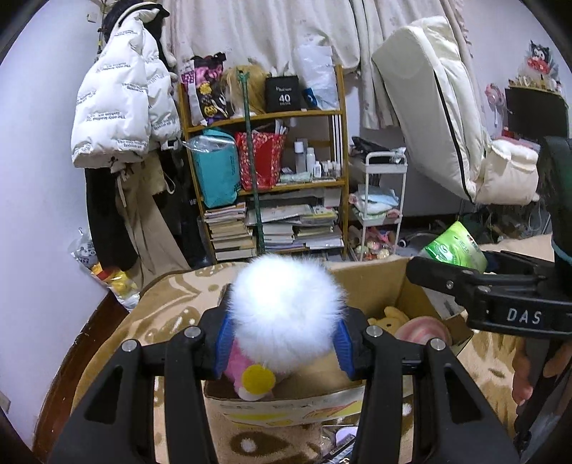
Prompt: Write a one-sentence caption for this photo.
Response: A black gripper holds a fluffy white ball above an open box in a cluttered room.

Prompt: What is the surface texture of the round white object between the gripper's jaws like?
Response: Soft and fluffy

Prompt: Estimate depth: the fluffy white round pompom @ [286, 311]. A rough figure will do.
Response: The z-distance from the camera to the fluffy white round pompom @ [286, 311] is 8 centimetres.

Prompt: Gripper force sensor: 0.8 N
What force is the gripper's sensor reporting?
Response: 0.8 N

Prompt: Compute the depth of the point at [375, 203] in camera coordinates. A rough figure will do.
Response: Measured from the camera, the point at [375, 203] is 88 centimetres away.

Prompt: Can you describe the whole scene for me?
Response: A black robotic gripper is in the foreground with a fluffy white ball between its jaws, above an open box with several items inside. Behind it is a wooden shelf packed with bags, bottles and stacks of papers or books, next to a small white cart. A puffy white jacket hangs on the left, and pale curtains hang at the back.

Prompt: Relative to the camera, is the open brown cardboard box @ [371, 286] nearer than the cluttered wooden shelf @ [267, 182]? (yes/no)
Response: Yes

Prompt: Need depth of the point at [369, 276] from the camera. A rough figure will do.
Response: The photo places the point at [369, 276] at a depth of 26 centimetres.

